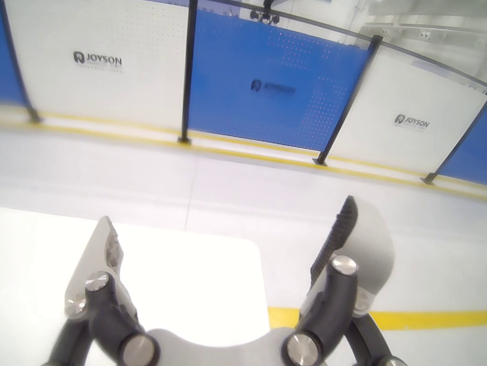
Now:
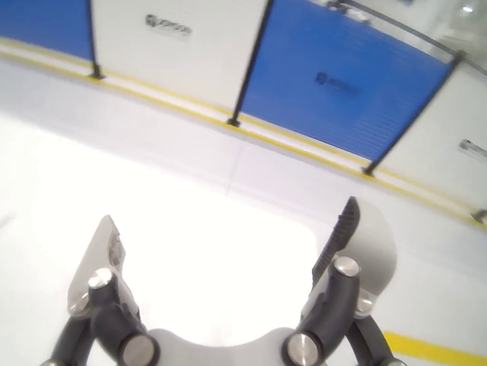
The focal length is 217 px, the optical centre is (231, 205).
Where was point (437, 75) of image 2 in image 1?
[360, 62]
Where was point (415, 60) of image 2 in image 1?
[337, 52]
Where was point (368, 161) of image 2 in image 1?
[318, 152]
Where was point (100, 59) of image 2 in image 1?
[35, 103]
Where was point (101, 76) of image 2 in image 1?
[39, 119]
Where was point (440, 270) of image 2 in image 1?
[405, 239]
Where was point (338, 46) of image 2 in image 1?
[265, 52]
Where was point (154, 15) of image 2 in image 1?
[81, 51]
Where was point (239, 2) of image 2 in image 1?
[163, 26]
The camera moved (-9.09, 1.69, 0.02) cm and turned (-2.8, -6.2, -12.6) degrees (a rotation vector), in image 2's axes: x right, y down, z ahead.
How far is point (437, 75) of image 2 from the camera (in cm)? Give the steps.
Match in image 1: (360, 62)
Lens distortion: too large to triangulate
Depth ≈ 154.7 cm
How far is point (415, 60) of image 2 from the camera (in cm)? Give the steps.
Match in image 1: (337, 52)
Lens distortion: too large to triangulate
Depth ≈ 152.1 cm
